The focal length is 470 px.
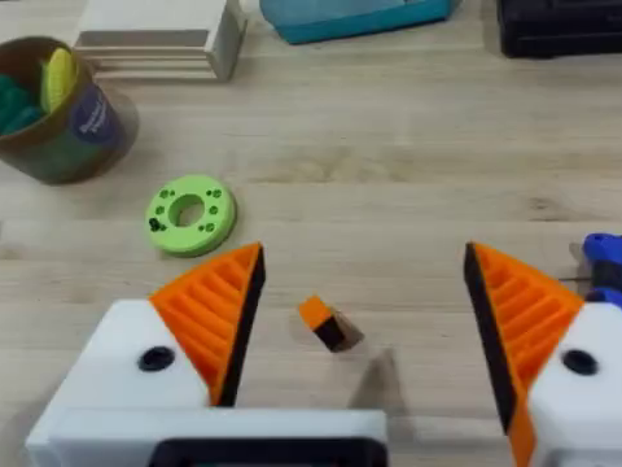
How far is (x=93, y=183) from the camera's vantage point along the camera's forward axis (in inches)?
21.97

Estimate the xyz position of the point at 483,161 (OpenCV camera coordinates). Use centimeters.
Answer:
(17.8, -7.4, 47.3)

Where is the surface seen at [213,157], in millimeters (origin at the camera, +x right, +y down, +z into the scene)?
(-108, -85, 542)

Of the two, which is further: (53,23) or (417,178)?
(53,23)

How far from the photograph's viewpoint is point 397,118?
516mm

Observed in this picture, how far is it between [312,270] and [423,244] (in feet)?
0.359

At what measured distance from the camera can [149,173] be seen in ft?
1.803

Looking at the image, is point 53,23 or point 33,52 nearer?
point 33,52

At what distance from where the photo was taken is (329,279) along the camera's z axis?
454 millimetres

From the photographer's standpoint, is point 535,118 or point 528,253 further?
point 535,118

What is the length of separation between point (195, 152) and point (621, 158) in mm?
452

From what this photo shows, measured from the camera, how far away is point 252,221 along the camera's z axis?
0.498 metres

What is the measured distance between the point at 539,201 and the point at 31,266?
52.4 centimetres

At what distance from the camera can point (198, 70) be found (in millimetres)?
582

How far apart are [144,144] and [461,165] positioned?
361 mm

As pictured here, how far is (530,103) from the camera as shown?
491 millimetres

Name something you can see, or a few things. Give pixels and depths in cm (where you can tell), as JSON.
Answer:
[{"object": "blue screwdriver", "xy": [620, 278], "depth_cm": 36.5}, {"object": "small orange wedge", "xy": [323, 322], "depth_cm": 35.1}, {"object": "bucket", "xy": [34, 109], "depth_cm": 48.6}, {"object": "lime-green ring disc", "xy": [192, 215]}]

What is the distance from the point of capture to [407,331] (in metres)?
0.420
